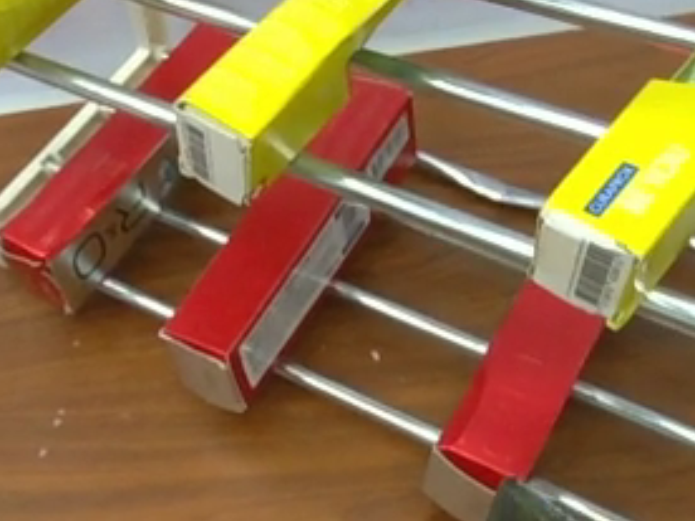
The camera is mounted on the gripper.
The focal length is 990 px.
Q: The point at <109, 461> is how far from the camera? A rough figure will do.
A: About 51cm
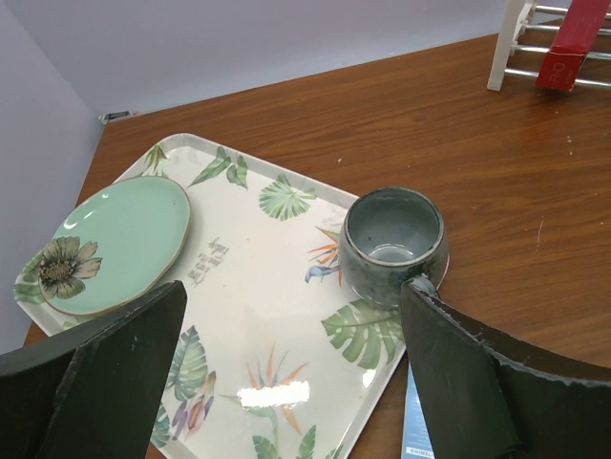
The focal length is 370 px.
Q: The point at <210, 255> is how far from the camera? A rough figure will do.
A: About 43cm
